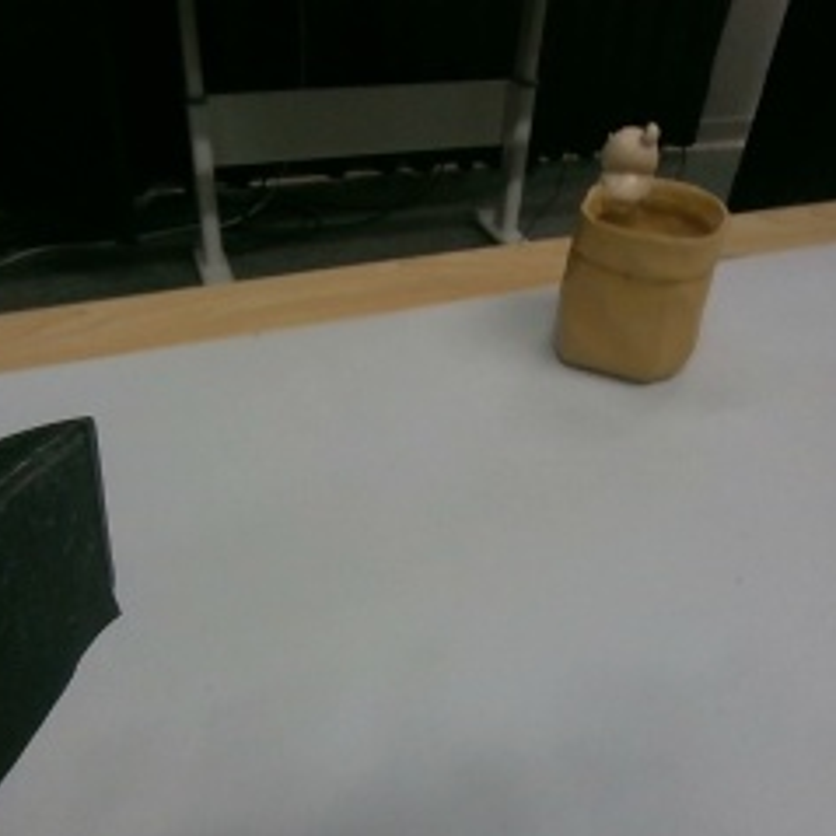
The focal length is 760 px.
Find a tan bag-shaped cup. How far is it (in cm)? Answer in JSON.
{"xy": [641, 253], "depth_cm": 33.2}
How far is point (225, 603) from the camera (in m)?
0.264
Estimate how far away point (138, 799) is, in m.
0.210
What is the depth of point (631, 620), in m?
0.265
